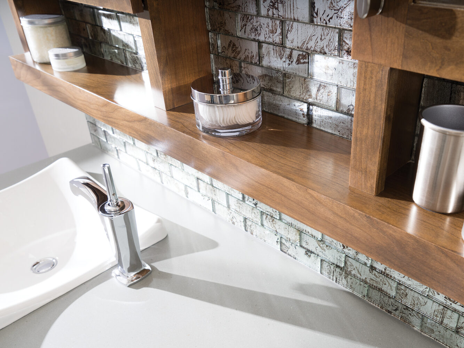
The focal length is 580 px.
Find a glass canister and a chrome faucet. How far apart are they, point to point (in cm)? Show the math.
Glass canister: pixel (227, 104), depth ≈ 82.0 cm
Chrome faucet: pixel (116, 224), depth ≈ 87.8 cm
Offset in the image plane ≈ 24.6 cm
Depth offset = 87.8 − 82.0 = 5.8 cm
Straight-line distance = √(offset in the image plane² + depth offset²) = √(24.6² + 5.8²) = 25.3 cm
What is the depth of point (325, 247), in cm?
89.1
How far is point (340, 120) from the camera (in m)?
0.823
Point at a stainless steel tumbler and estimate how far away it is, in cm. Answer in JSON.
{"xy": [450, 155], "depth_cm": 62.2}
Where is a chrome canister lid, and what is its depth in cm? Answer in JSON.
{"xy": [226, 88], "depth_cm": 82.8}
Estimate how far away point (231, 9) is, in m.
0.886
